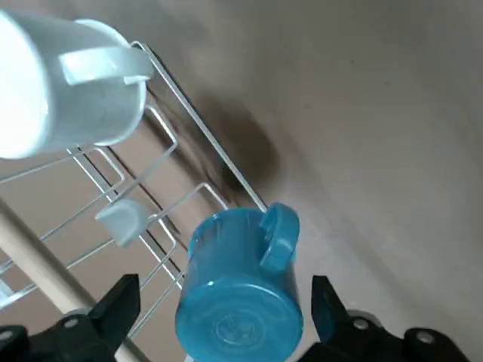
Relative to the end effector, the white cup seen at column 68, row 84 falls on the left.
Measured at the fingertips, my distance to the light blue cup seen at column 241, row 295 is 19 millimeters.
